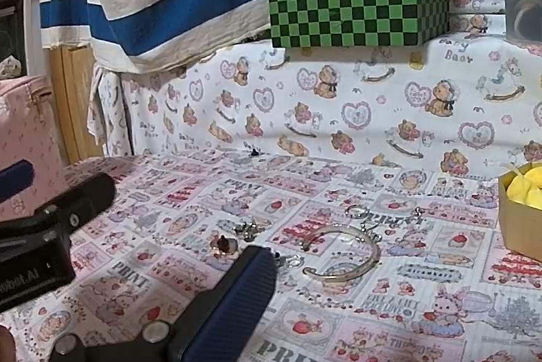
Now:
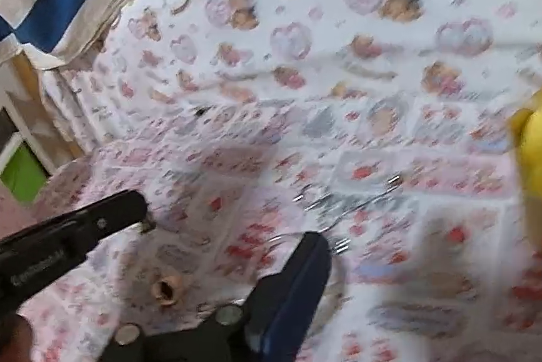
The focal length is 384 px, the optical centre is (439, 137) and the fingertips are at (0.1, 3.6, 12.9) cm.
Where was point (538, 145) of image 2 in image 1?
[517, 192]
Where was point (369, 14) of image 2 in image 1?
[419, 107]
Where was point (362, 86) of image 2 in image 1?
[396, 160]
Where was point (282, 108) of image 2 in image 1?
[331, 163]
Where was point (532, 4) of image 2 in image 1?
[523, 117]
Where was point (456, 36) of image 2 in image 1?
[471, 131]
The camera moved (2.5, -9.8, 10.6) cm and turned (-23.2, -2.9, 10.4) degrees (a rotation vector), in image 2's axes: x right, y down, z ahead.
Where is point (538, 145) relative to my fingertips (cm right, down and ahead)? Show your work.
Match in image 1: (517, 192)
Lens distortion: small
Without the rotation = (517, 192) rotated by (23.2, 2.9, -10.4) degrees = (535, 16)
Disparity in y = 16 - 145 = -129 px
Pixels from centre = 16 - 137 = -121 px
Depth = (focal length × move down - pixels from centre × move ahead) / disparity = (384 × (-9.8) - (-121) × 10.6) / (-129) = (-3763.2 - (-1282.6)) / (-129) = -2480.6 / (-129) = 19.2 cm
Right of the camera = (x - centre x) × depth / focal length = (538 - 439) × 19.2 / 384 = 5.0 cm
Down from the camera = (y - centre y) × depth / focal length = (145 - 137) × 19.2 / 384 = 0.4 cm
From the fingertips = (right, down, depth) - fingertips = (5.0, 0.4, 19.2) - (0.1, 3.6, 12.9) = (4.9, -3.2, 6.3) cm
Is that point where the fingertips would close? no
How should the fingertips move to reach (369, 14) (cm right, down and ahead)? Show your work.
Match in image 1: (419, 107)
Lens distortion: too large to triangulate
Estimated depth ≈ 24.7 cm
Right of the camera ≈ -4.7 cm
Down from the camera ≈ -8.3 cm
From the fingertips = (right, down, depth) - fingertips = (-4.7, -8.3, 24.7) - (0.1, 3.6, 12.9) = (-4.8, -11.9, 11.8) cm
Is that point where the fingertips would close? no
